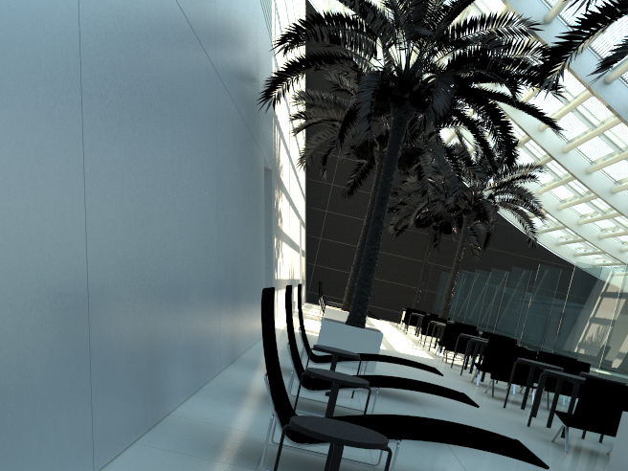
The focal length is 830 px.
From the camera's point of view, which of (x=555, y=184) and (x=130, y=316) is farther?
(x=555, y=184)

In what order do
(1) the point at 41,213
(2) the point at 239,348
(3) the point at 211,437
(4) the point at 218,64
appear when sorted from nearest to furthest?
(1) the point at 41,213 → (3) the point at 211,437 → (4) the point at 218,64 → (2) the point at 239,348

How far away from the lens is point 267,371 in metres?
5.21

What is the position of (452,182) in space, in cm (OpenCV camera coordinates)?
(307, -114, 1895)

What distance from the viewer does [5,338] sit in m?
3.26

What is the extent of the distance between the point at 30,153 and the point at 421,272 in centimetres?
3206

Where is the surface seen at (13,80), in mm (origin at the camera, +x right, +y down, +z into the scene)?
(-1198, -603, 3515)

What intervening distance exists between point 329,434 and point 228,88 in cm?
696

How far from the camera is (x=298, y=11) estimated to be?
102 ft

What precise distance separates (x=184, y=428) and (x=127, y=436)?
96 cm

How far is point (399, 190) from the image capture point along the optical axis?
91.3 feet

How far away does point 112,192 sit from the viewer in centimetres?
496

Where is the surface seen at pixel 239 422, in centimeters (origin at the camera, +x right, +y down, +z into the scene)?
(-61, 152, 667)

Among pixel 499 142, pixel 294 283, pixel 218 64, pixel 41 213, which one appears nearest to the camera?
pixel 41 213

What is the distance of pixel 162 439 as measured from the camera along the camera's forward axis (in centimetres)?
549

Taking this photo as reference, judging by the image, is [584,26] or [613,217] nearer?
[584,26]

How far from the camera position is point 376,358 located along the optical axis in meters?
10.6

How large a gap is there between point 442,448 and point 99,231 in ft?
13.9

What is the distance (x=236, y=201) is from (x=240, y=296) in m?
1.29

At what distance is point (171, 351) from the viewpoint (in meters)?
6.57

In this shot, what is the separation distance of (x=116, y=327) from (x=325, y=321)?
837cm

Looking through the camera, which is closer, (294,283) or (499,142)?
(499,142)

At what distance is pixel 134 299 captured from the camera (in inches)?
213
